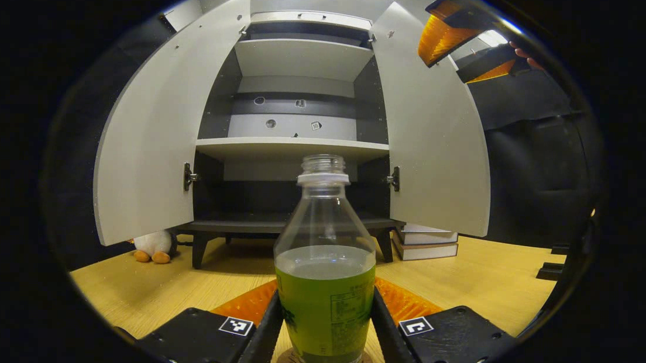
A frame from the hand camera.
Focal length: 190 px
So how far away from us is the bottle near (325,275) in this picture? Answer in a sentence. -> It's 3.4 inches away.
The cabinet near (299,140) — depth? Tell me briefly. -> 15.1 inches or so.
Estimate depth: the point at (387,260). Tell me briefly. -> Around 16.7 inches.
